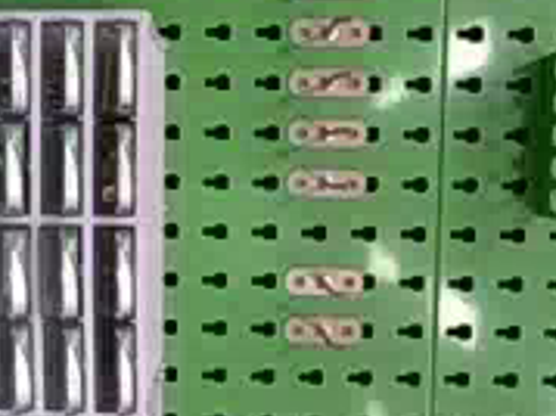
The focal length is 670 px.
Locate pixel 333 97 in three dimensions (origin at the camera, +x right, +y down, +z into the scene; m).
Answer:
(0.059, -0.121, 0.748)

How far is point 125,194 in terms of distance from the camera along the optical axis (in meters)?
0.57

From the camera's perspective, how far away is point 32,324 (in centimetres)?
57.0

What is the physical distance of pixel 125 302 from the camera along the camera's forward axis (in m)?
0.57

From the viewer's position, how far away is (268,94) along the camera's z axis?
0.74 metres

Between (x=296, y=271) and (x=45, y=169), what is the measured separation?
31.3 cm

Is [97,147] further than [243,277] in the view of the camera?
No

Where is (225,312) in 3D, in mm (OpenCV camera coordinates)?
(-62, 118, 758)

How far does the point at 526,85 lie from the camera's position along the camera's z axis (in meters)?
0.77

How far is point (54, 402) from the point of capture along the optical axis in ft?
1.92

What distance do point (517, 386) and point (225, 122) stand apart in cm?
44.3

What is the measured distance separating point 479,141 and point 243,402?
39.3 centimetres

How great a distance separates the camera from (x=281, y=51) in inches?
29.19

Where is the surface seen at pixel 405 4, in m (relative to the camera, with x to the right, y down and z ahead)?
(0.136, -0.222, 0.747)

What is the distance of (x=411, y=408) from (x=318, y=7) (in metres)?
0.46

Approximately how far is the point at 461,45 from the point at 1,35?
1.571 feet

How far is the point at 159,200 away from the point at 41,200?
0.553ft

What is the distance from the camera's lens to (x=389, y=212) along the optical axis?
2.497 feet

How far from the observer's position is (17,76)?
0.55 metres

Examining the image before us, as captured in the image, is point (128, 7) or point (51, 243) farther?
point (128, 7)
